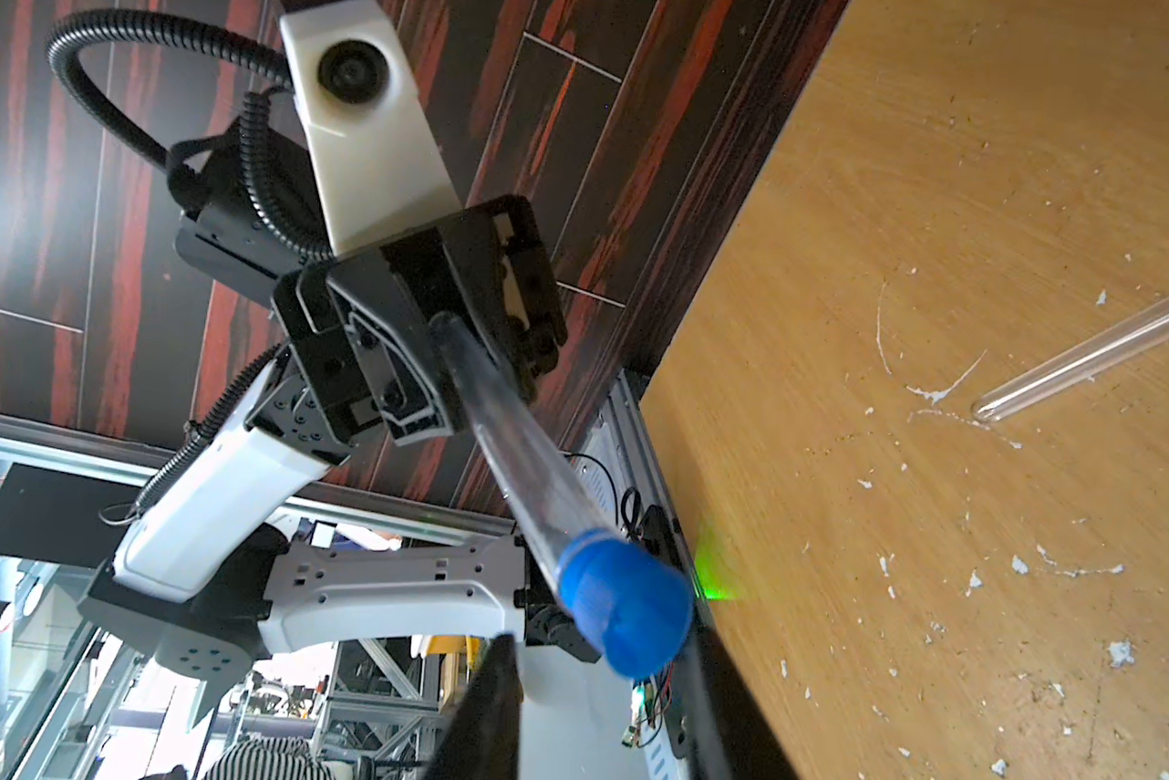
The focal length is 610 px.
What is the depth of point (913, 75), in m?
0.472
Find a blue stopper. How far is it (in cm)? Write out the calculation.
Pixel: (622, 594)
Edge pixels: (584, 635), (663, 565)
Size in the image = √((663 - 584)² + (635 - 565)²) = 106 px
True size ≈ 1.6 cm
Distance = focal length · true size / size in the image = 610 · 1.6 / 106 = 9.2 cm
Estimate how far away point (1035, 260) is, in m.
0.341
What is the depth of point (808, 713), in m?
0.401
